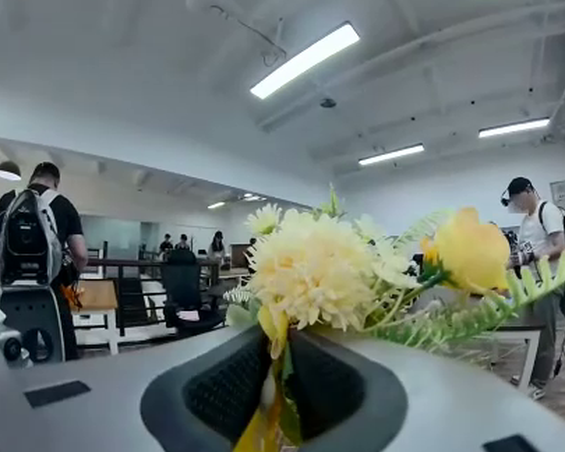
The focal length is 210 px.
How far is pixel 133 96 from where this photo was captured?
2277 millimetres

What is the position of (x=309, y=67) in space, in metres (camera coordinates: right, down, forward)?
(0.279, -1.602, 1.815)

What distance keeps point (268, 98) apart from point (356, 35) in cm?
226.3

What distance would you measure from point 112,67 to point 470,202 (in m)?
7.197

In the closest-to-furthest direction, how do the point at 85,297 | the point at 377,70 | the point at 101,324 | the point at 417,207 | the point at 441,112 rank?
the point at 85,297 < the point at 101,324 < the point at 377,70 < the point at 441,112 < the point at 417,207

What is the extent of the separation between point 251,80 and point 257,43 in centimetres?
69.0

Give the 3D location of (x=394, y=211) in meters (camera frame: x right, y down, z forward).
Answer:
(2.908, -0.363, 5.137)

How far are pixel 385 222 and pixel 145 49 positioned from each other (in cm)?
618.5

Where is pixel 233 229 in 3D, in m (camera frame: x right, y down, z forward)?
(-1.429, 0.109, 6.069)

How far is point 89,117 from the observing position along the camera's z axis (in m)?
1.886

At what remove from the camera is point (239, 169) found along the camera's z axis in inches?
139.76

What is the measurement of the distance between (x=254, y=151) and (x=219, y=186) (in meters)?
1.056

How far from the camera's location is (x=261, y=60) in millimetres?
2564

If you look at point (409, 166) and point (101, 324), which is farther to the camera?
point (409, 166)

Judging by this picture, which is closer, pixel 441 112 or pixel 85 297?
pixel 85 297

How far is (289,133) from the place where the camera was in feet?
14.465

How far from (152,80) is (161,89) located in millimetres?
205

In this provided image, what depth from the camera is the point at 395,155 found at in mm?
3749

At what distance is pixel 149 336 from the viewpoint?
7.326 feet

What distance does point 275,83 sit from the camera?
205.1 centimetres

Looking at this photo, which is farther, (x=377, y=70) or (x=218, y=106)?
(x=218, y=106)

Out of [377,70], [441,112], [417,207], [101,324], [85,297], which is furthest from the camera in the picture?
[417,207]

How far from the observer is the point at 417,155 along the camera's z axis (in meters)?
4.569
